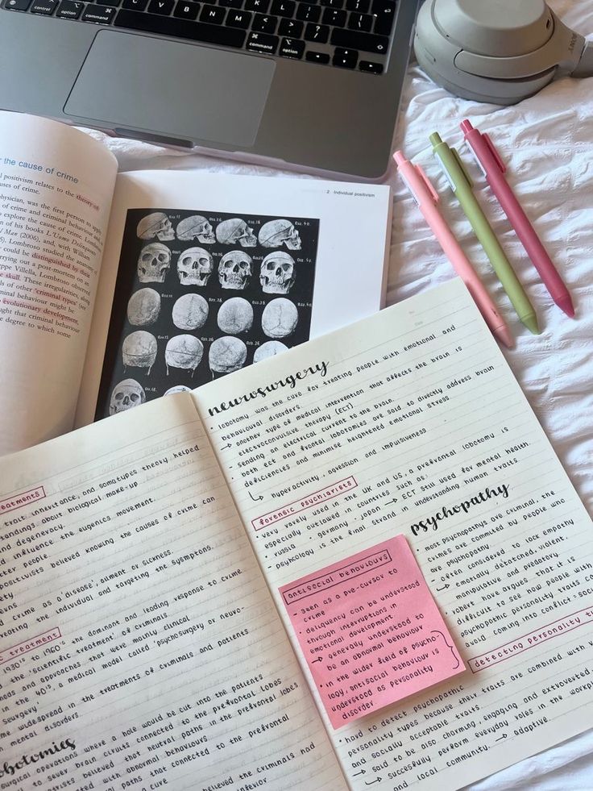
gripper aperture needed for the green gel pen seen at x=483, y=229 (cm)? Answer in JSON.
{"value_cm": 0.9}
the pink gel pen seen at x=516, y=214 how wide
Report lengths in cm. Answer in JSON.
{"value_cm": 0.9}
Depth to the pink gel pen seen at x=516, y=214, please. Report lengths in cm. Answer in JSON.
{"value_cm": 60.3}
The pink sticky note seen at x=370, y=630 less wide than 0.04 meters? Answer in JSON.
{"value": false}
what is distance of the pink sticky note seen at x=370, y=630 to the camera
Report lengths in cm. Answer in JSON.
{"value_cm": 54.5}
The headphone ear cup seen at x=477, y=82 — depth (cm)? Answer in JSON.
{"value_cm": 62.1}
